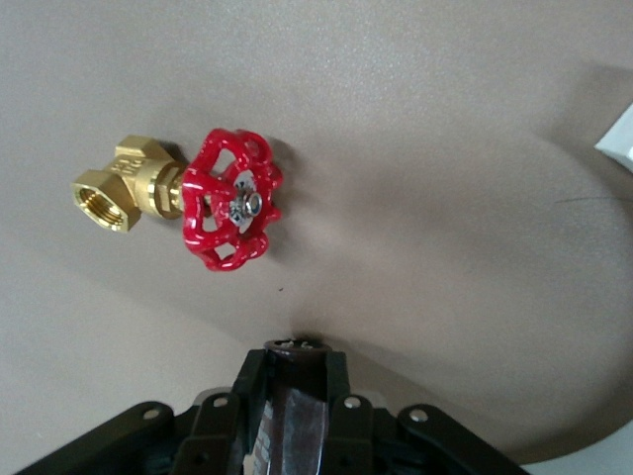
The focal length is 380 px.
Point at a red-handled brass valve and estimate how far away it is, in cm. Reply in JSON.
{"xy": [143, 180], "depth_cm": 14.1}
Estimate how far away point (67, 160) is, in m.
0.184
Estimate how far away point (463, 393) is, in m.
0.167
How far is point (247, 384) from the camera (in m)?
0.133
